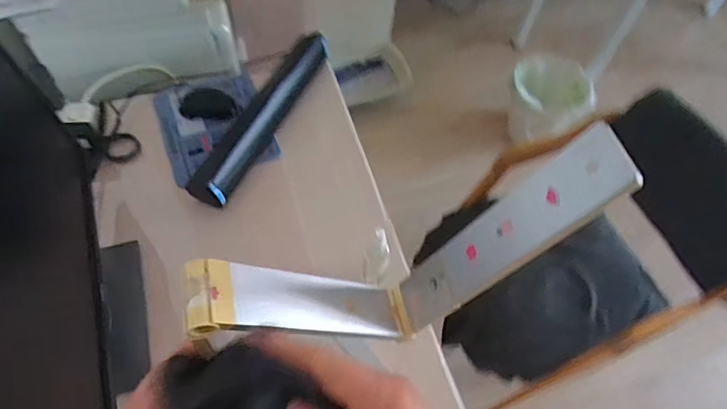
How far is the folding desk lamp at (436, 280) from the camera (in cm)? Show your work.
Edge pixels: (187, 332), (640, 177)
Real span ≈ 31.7 cm
Span in the image = √((640 − 187)² + (332 − 177)²) = 479 px
Focal length ≈ 500 px
Depth = focal length × real span / span in the image = 500 × 31.7 / 479 = 33.1 cm
